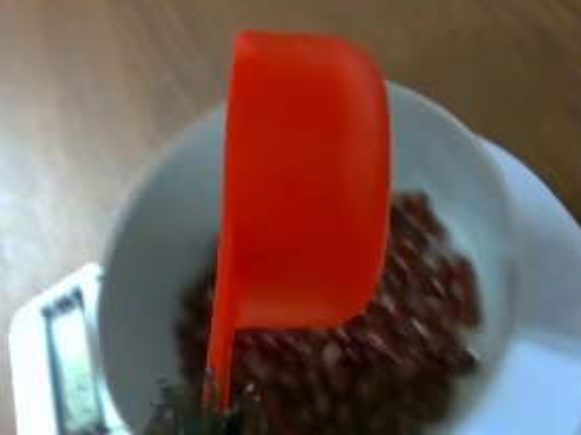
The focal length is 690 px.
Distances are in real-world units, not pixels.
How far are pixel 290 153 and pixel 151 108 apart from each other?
0.263 meters

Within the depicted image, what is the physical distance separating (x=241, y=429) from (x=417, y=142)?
0.140 metres

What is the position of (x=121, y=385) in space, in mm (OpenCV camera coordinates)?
(-47, 47, 191)

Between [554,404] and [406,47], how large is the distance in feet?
0.566

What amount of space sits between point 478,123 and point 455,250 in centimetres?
8.7

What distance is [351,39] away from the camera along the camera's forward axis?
0.323 meters

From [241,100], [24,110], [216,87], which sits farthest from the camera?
[24,110]

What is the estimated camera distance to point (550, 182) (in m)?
0.260

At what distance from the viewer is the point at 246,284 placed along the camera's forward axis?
0.103 m

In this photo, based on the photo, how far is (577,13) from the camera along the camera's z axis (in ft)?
0.940

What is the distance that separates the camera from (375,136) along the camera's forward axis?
0.107 meters

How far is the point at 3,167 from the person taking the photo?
373 millimetres

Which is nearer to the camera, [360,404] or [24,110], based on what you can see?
[360,404]

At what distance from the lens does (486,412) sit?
19.6 cm

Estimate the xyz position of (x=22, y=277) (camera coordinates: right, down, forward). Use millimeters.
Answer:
(-133, 30, 333)

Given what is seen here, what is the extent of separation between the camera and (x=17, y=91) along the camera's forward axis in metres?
0.398

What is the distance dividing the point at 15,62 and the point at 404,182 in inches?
11.56

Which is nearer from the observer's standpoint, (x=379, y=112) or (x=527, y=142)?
(x=379, y=112)

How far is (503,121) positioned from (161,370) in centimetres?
16.5

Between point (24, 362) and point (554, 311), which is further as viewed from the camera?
point (24, 362)

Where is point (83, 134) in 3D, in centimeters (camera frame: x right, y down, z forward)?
(-11.2, -4.5, 36.2)

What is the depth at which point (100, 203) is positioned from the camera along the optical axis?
1.101 ft

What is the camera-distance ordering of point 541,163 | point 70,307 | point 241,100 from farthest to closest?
point 70,307 → point 541,163 → point 241,100
